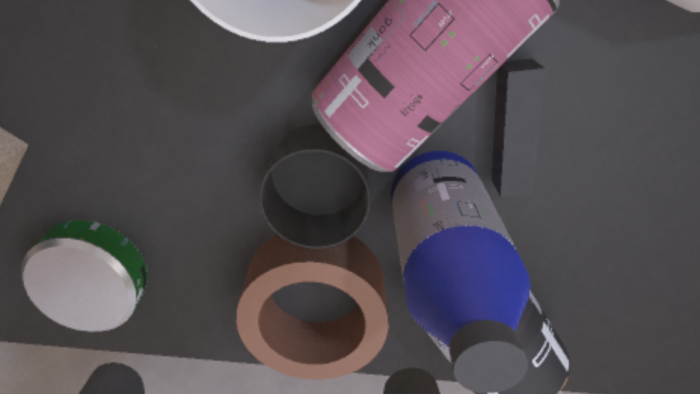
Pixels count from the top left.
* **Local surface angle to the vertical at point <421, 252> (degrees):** 1
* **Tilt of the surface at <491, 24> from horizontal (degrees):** 11
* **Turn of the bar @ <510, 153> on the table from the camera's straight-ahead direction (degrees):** 5
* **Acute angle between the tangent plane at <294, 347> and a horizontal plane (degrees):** 90
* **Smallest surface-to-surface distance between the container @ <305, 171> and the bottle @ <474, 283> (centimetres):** 2
